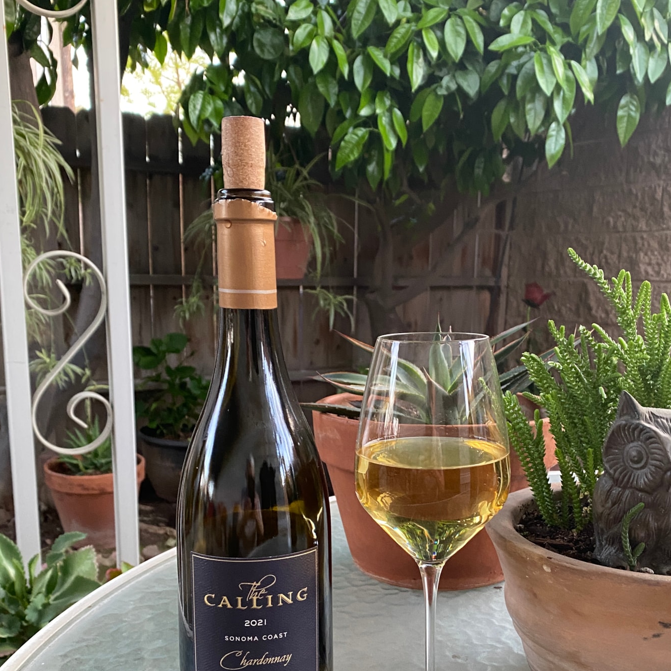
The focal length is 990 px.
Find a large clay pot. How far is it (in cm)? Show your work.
Position in the image: (373, 536)
Opposite edges: (313, 415), (476, 586)
Apparent span = √((476 − 313)² + (586 − 415)²) = 236 px
Physical span ≈ 14.9 cm
Distance = focal length × physical span ÷ apparent span = 990 × 14.9 ÷ 236 = 62.5 cm
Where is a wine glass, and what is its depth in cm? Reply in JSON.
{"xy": [431, 505], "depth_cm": 45.5}
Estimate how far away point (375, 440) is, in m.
0.460
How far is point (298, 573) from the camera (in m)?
0.435
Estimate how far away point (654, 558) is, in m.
0.443
